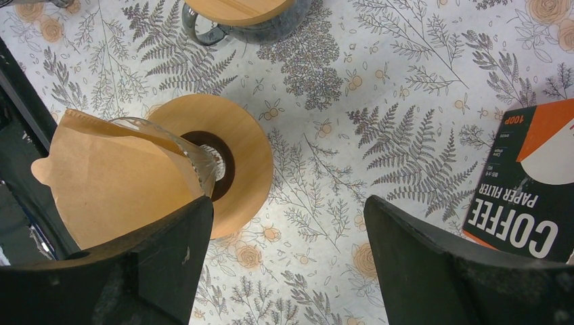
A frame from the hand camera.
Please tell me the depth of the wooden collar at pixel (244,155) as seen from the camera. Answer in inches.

9.3 in.

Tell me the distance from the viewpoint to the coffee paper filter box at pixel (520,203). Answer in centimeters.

23.5 cm.

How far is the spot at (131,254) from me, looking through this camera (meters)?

0.076 m.

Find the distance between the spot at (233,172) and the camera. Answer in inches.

9.3 in.

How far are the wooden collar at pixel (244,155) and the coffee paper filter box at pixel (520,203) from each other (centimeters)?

22.8 cm.

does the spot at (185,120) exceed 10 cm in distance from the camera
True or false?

True.

